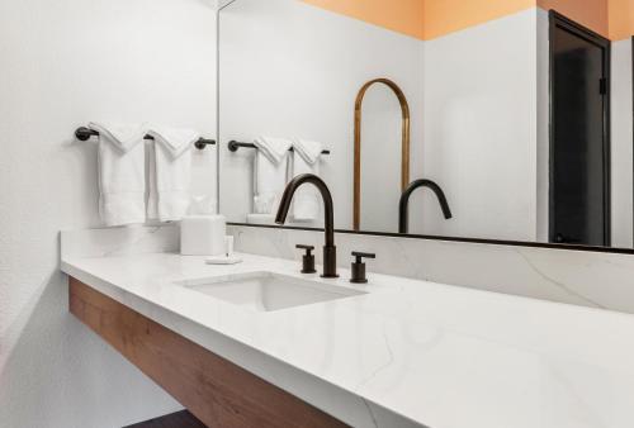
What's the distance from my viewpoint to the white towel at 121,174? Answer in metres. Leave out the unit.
2.22
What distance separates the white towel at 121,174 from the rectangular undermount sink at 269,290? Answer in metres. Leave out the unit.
0.67
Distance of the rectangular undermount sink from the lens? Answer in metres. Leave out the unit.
1.96
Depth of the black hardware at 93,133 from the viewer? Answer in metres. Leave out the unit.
2.21
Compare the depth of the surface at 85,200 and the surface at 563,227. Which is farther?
surface at 85,200
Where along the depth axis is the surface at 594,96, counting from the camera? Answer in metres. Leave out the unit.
1.46
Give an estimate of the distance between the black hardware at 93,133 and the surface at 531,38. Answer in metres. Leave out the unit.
1.41
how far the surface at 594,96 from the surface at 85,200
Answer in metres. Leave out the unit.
1.60
